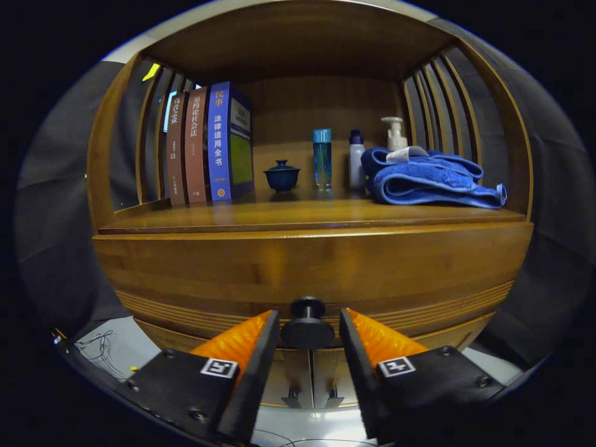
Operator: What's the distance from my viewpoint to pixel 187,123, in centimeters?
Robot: 28.7 centimeters
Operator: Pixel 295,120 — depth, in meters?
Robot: 0.434 meters
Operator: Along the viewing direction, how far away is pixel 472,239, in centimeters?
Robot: 12.5 centimeters
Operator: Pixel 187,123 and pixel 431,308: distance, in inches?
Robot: 18.4 inches
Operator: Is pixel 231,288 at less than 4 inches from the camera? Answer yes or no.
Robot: No
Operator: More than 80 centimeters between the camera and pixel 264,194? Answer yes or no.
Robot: No
